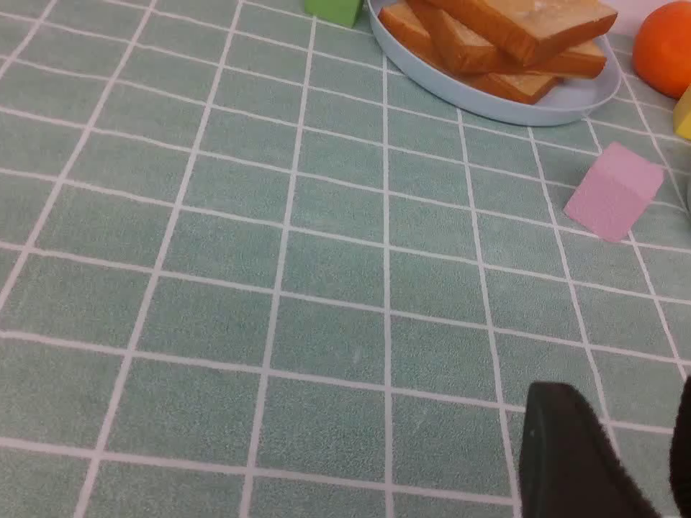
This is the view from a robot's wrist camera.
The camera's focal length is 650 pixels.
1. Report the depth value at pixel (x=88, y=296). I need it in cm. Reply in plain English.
The camera is 25.4 cm from pixel (x=88, y=296).
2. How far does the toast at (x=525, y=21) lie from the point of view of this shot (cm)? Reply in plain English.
38.2 cm.
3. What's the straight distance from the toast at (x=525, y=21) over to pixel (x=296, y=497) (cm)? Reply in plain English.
Roughly 30.0 cm in a straight line.
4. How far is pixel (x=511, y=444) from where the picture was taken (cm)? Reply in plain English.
Somewhere near 25.4 cm.
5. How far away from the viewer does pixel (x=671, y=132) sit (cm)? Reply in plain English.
Around 46.1 cm.
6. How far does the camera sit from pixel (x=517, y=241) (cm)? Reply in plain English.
It's 34.4 cm away.
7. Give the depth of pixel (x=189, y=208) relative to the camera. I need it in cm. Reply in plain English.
I'd estimate 29.8 cm.
